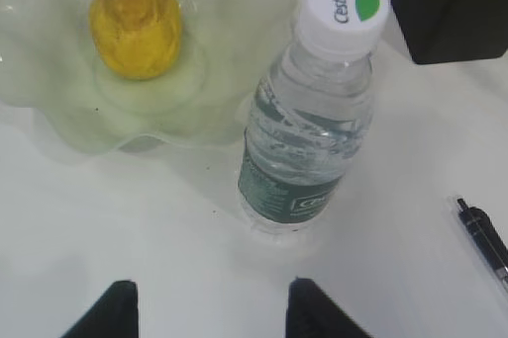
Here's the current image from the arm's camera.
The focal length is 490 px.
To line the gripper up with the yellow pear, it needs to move 5 cm left.
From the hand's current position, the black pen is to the right.
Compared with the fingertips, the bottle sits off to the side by 4 cm right.
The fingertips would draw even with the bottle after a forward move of 11 cm.
